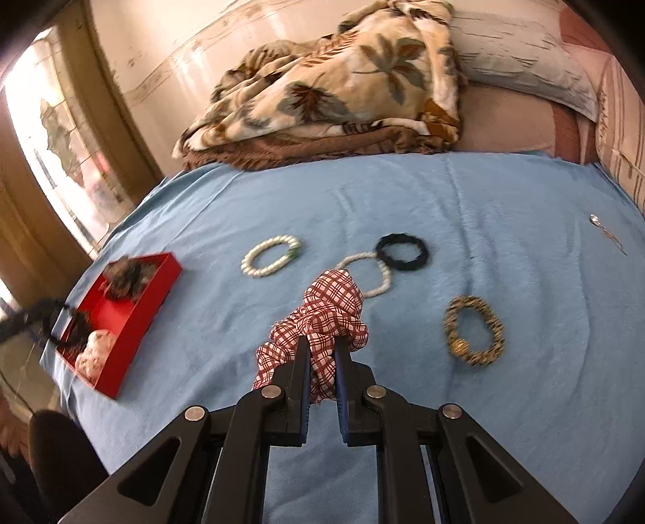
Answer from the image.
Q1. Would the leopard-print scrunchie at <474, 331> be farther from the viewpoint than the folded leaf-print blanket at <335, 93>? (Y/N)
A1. N

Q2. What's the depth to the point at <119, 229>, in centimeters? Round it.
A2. roughly 62 cm

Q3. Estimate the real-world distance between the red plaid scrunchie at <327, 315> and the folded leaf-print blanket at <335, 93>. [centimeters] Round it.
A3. roughly 45 cm

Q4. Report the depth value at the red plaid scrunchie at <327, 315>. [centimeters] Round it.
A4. roughly 12 cm

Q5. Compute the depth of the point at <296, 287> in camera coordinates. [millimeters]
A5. roughly 262 mm

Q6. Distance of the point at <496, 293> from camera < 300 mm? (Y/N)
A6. Y

